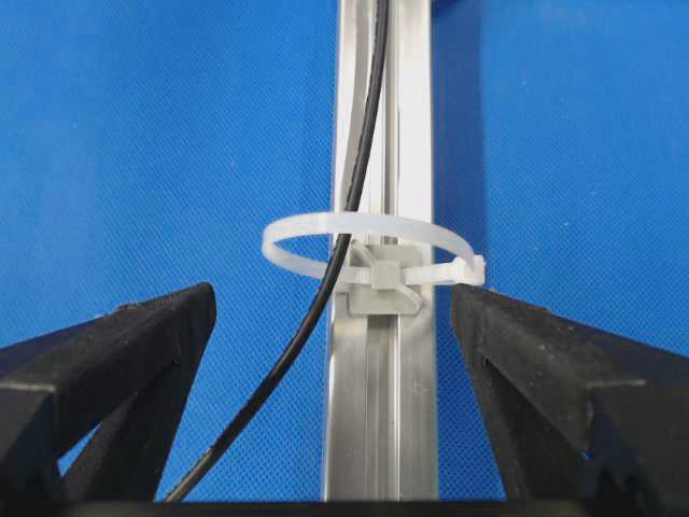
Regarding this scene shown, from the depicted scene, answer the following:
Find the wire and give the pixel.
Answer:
(361,161)

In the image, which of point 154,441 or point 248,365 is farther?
point 248,365

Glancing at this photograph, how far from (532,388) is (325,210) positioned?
13.5 cm

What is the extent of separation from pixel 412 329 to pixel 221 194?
0.084 metres

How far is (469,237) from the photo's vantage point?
229mm

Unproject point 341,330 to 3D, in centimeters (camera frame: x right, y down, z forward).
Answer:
(0.0, 1.7, 19.2)

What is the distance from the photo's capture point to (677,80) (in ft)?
0.821

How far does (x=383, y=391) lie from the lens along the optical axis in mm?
190

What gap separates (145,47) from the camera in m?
0.251

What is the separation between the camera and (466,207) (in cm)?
23.2

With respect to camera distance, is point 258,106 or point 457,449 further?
point 258,106

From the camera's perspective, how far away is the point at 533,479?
0.383 feet

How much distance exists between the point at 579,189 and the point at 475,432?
0.090m

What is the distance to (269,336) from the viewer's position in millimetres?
216

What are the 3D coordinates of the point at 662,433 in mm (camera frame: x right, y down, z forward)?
(35, 18, 75)

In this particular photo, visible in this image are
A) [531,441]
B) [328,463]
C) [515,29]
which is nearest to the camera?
[531,441]

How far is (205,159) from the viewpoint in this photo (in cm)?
23.7

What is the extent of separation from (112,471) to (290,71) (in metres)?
0.171
